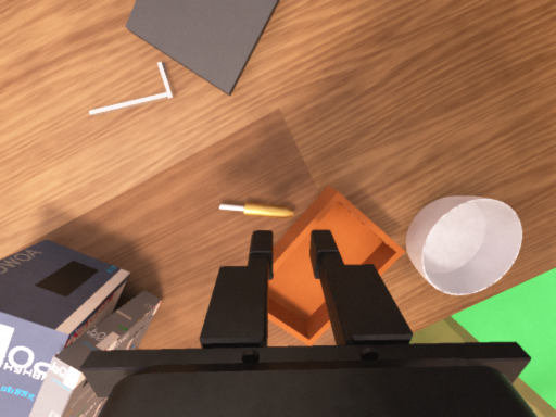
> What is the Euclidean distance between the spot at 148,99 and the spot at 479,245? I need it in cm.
28 cm
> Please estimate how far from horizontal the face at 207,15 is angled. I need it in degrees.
0°
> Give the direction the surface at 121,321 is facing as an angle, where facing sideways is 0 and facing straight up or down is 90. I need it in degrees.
0°
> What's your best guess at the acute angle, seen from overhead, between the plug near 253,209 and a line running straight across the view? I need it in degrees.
7°
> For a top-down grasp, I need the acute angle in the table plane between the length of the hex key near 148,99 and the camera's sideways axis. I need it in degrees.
13°
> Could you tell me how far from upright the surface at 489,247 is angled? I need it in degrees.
14°
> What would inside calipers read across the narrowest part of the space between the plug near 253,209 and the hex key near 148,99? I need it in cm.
8 cm
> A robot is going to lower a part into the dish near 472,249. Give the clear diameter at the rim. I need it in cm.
8 cm
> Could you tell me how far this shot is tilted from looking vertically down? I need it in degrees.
16°
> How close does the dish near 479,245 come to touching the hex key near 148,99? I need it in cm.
20 cm
